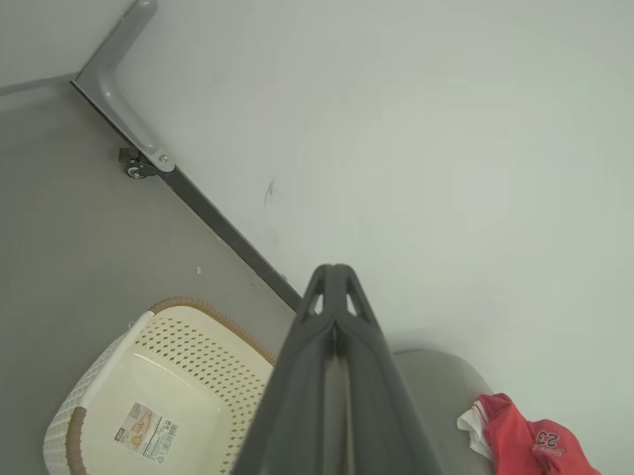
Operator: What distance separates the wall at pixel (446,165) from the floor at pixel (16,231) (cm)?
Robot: 63.5 cm
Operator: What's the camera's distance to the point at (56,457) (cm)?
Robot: Around 30.9 cm.
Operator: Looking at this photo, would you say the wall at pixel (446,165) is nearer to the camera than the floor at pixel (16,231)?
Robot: Nope.
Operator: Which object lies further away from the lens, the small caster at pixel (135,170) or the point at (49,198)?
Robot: The small caster at pixel (135,170), by depth.
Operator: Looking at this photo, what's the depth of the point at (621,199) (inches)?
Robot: 20.0 in, roughly.
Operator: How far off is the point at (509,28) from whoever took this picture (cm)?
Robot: 41.6 cm from the camera.
